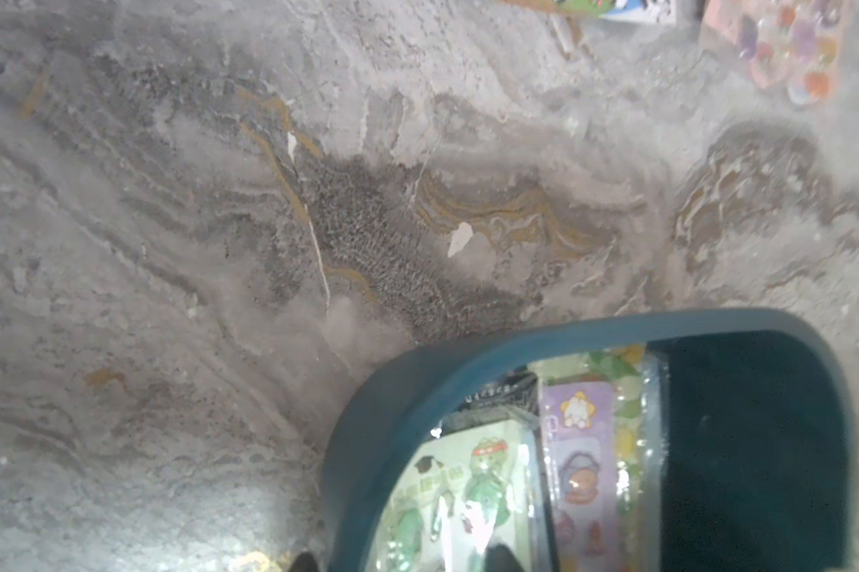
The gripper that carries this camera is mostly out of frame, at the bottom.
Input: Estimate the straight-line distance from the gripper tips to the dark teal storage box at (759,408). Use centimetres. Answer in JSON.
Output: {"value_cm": 14}
